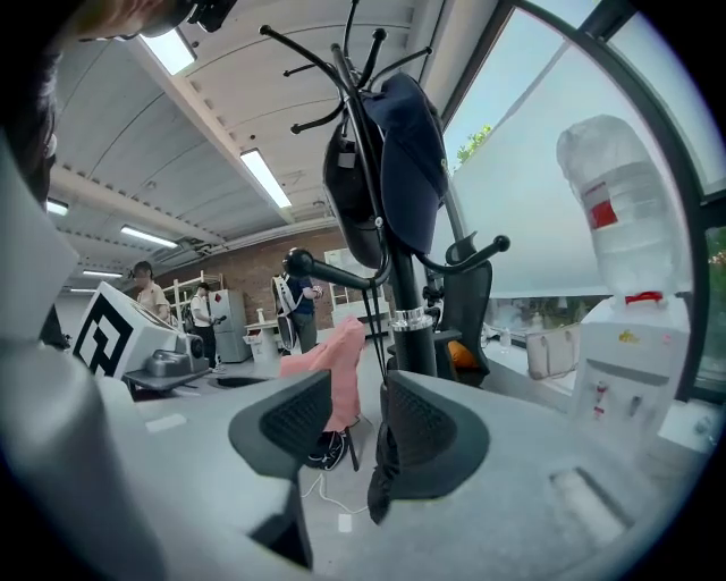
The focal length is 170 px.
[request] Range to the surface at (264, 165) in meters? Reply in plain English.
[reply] The image puts the surface at (264, 165) at a depth of 1.46 m.
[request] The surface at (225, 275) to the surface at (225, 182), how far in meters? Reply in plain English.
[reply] The surface at (225, 275) and the surface at (225, 182) are 2.33 m apart.
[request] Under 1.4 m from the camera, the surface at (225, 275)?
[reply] nope
